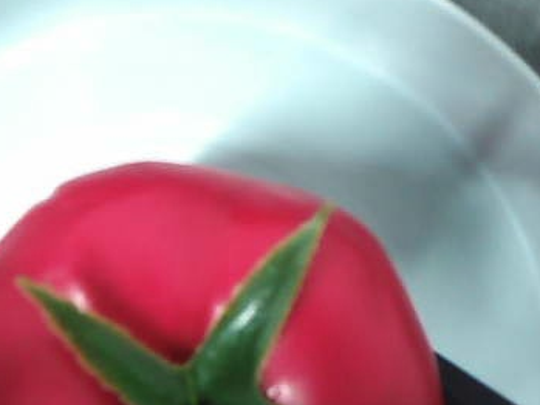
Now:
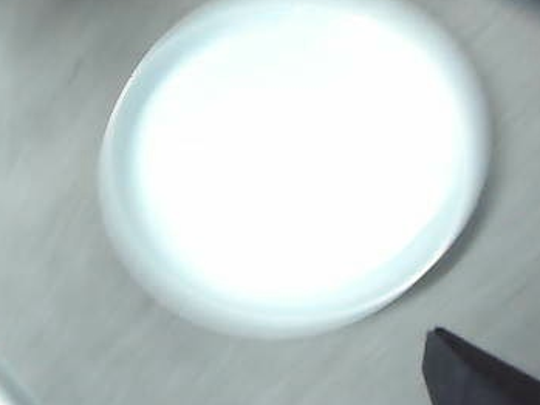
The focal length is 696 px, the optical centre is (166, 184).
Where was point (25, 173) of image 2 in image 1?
out of view
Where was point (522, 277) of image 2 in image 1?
out of view
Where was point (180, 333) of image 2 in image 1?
out of view
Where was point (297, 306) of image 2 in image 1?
out of view
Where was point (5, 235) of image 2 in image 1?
out of view
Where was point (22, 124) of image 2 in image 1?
out of view
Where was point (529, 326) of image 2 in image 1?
out of view
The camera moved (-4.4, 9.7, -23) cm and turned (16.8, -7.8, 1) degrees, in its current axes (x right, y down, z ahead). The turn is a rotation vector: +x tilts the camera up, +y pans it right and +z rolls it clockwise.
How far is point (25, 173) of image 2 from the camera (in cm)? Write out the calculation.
Same point in image 1: out of view, so can't triangulate
Estimated depth ≈ 40.8 cm
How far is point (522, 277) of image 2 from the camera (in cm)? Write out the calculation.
Same point in image 1: out of view, so can't triangulate
Estimated depth ≈ 31.2 cm
